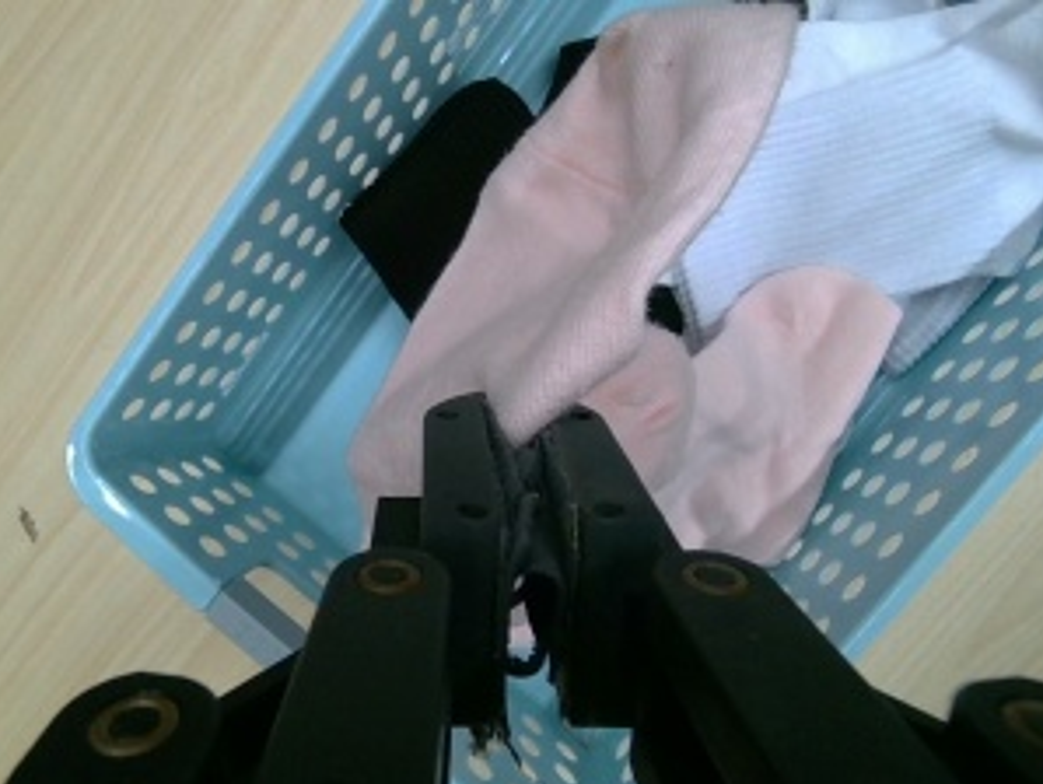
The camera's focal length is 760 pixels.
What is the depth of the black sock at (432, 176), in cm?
25.8
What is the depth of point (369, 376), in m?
0.294
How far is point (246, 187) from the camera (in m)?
0.217
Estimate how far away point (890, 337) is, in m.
0.244
